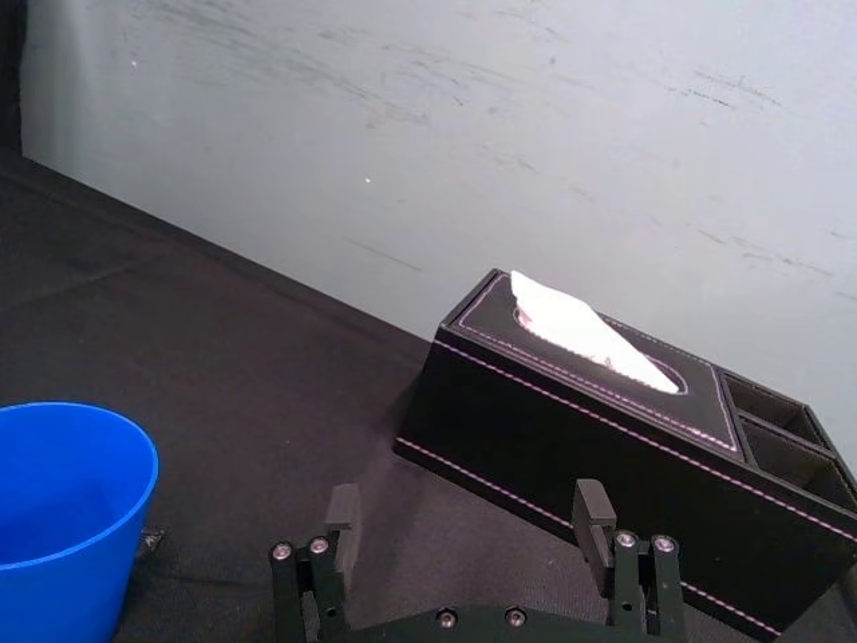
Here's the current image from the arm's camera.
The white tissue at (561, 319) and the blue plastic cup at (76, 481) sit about 25.6 cm from each other.
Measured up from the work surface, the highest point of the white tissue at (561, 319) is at 11.2 cm.
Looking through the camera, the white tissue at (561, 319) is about 32.5 cm away.
